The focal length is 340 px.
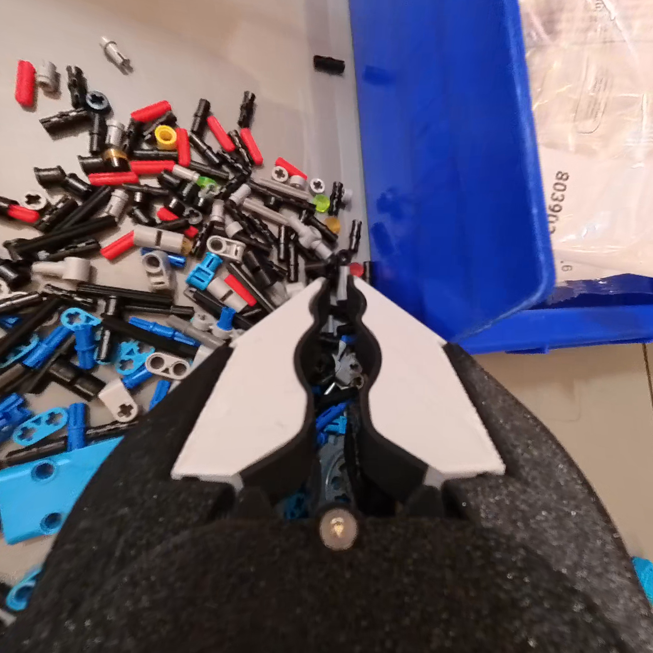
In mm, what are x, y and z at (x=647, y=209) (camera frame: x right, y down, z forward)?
(116, -42, 113)

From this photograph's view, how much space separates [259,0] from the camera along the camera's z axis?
0.162 metres

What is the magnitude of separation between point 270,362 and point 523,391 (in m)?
0.169

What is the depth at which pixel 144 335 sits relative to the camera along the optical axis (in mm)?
127

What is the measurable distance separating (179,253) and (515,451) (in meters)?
0.128

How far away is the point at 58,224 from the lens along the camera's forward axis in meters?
0.125

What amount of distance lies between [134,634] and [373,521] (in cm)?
3.3

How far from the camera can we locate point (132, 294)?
13.0 cm

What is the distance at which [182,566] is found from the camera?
0.163ft

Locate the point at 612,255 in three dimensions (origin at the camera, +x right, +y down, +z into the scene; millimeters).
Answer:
(108, -27, 120)

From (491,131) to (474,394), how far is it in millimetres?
66

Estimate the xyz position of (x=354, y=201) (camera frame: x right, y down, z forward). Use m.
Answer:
(0.015, -0.065, 0.169)

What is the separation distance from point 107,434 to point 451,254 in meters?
0.132

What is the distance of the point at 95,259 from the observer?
5.16 inches

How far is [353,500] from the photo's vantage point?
141 millimetres

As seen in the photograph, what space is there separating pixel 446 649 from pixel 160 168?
163 mm

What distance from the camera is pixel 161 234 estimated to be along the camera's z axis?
0.426 ft

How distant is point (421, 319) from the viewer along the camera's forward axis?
0.410 feet
